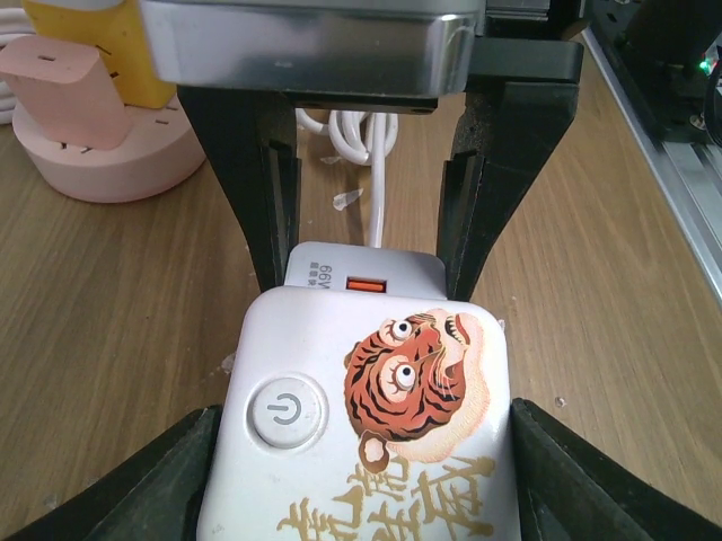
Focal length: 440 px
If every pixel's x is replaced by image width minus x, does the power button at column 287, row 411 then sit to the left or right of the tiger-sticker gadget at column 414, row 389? right
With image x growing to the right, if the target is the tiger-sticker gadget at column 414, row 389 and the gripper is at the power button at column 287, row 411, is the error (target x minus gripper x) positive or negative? positive
